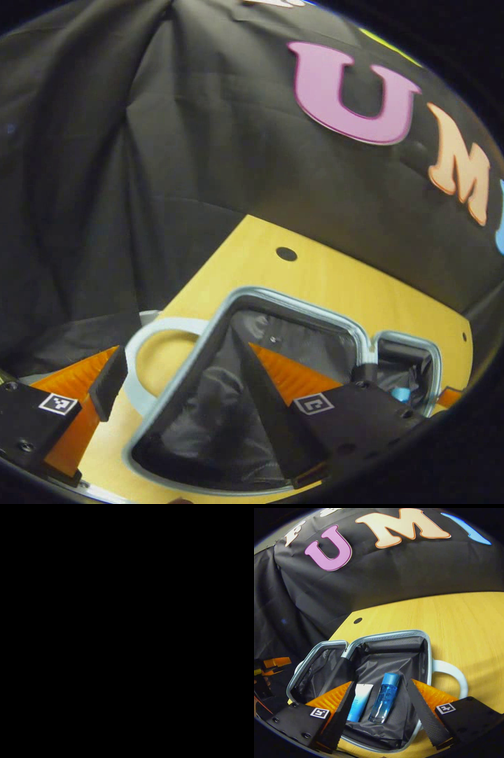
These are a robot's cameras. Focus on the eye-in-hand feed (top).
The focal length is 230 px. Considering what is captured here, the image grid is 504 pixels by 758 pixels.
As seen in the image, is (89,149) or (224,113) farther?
(224,113)

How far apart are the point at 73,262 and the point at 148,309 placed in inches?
17.70

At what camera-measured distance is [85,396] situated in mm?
55

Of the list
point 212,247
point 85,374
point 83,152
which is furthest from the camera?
point 212,247

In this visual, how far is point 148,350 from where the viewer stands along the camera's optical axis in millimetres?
220

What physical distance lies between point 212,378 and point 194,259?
564 millimetres

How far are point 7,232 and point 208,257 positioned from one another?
590 millimetres

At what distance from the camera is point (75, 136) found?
0.30m

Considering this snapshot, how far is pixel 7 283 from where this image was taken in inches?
10.87

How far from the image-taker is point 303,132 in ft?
1.49

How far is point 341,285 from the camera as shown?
485 millimetres

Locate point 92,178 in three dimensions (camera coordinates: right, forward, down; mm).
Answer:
(-359, 402, -207)

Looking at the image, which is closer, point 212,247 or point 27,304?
point 27,304

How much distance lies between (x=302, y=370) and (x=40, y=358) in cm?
87.8

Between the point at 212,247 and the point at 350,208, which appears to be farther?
the point at 212,247

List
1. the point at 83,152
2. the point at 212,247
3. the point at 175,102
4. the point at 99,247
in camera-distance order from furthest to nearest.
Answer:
the point at 212,247
the point at 99,247
the point at 175,102
the point at 83,152

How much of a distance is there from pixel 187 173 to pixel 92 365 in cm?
57.5

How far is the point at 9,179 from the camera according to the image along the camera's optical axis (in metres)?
0.20

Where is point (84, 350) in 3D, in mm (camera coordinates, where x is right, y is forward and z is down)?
(-581, 573, 422)

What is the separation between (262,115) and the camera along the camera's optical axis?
1.469ft

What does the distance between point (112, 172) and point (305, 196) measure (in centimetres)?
49.4

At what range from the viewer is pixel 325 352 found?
0.863 feet

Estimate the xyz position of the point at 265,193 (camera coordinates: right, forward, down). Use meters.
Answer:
(0.041, 0.581, -0.174)
